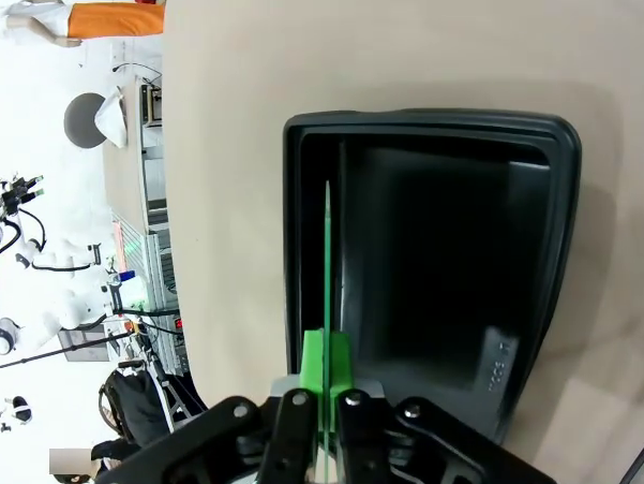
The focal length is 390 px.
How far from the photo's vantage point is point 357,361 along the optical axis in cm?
22.0

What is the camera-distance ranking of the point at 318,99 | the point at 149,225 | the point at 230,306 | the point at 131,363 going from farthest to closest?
the point at 131,363, the point at 149,225, the point at 230,306, the point at 318,99

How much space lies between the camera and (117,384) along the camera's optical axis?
1472 millimetres

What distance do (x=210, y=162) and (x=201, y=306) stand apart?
18.2 cm

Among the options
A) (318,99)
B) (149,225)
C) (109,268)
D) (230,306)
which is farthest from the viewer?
(109,268)

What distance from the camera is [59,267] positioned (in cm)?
196.2

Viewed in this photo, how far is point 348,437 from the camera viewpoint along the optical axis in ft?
0.316

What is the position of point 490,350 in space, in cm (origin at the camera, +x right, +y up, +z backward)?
(7.1, -4.5, -14.6)

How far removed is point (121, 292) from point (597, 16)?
1591 mm

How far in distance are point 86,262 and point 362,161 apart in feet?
7.751

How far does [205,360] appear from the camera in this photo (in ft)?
1.571

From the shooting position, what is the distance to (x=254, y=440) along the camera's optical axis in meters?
0.105

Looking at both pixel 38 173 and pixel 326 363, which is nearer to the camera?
pixel 326 363

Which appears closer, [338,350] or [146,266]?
[338,350]

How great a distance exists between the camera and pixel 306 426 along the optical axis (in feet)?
0.335

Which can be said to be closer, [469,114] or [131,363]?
[469,114]

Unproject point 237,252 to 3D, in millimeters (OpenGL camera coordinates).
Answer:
(-74, -9, -329)

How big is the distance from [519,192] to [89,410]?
308.3cm

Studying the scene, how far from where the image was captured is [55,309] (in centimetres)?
115.7

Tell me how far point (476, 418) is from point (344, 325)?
0.313 ft

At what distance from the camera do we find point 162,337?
1.457 m

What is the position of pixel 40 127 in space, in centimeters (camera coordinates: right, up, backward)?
(-208.1, 86.3, -220.5)

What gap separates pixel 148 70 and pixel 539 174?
10.452 ft
